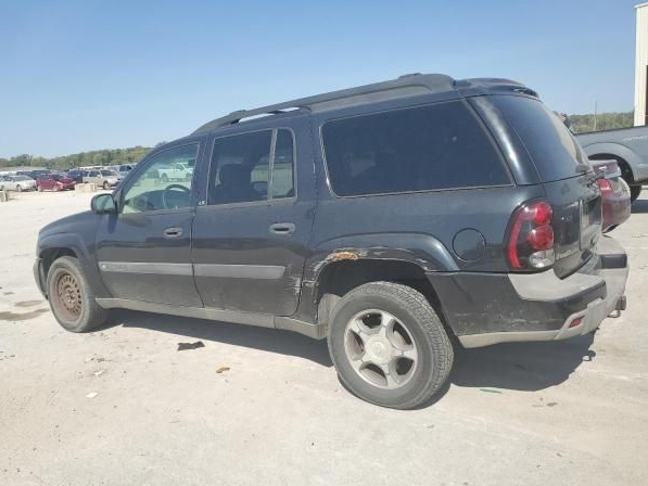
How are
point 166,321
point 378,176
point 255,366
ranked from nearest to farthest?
point 378,176, point 255,366, point 166,321

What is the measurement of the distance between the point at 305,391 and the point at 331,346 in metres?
0.42

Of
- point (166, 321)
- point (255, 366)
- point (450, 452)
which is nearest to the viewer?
point (450, 452)

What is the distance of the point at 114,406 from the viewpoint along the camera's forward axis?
3824 millimetres

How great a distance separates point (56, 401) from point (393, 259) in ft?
8.64

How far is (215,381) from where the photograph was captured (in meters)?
4.15

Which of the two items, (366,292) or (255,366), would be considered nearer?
(366,292)

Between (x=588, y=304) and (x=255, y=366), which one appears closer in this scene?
(x=588, y=304)

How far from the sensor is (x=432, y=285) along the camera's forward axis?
3.27 meters

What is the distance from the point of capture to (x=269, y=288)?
3.98m

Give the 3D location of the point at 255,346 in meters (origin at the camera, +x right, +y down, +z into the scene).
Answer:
(-0.60, 0.92, 4.87)

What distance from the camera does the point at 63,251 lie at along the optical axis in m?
5.70

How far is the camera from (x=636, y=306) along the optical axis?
17.2 feet

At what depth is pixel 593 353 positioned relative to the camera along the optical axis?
4.24 meters

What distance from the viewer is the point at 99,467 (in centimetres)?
305

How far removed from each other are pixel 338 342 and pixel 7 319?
4.57 meters

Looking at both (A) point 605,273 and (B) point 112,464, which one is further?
(A) point 605,273

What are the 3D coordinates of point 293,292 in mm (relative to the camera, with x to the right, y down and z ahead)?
(-212, 344, 3856)

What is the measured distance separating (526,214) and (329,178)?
4.30ft

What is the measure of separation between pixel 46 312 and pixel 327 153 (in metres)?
4.52

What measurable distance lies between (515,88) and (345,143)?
3.74 feet

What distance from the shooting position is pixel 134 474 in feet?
9.71

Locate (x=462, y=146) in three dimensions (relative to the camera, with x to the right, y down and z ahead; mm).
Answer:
(807, -558, 3229)
